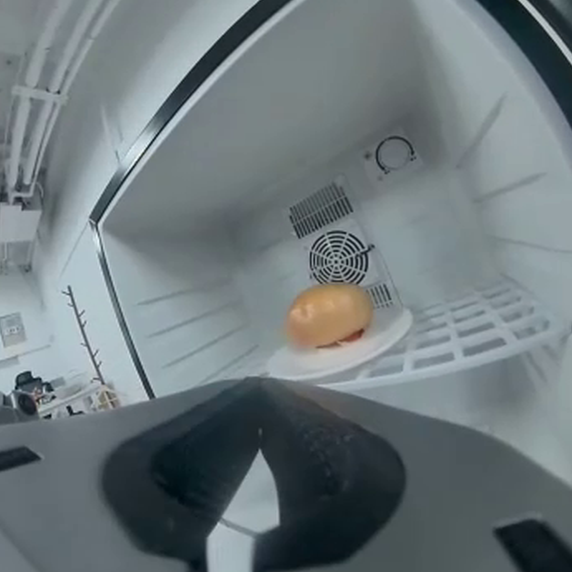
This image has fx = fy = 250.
Euclidean distance the round fan grille seen at <339, 252> to the plate seen at <294, 365> (inches)	6.3
the food seen at <327, 315> grip opening (inches)	2.3
depth to the food seen at <327, 315> (inches)	9.0
the food seen at <327, 315> length (inches)	3.3
